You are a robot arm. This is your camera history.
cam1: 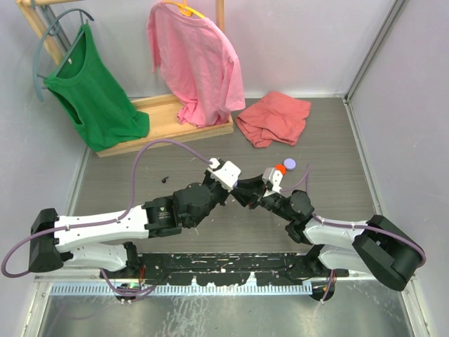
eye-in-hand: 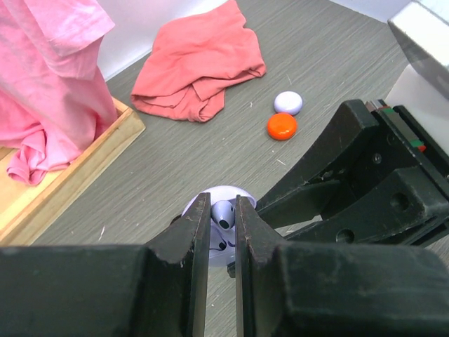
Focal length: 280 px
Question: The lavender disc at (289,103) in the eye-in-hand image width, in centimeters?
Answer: 4.9 cm

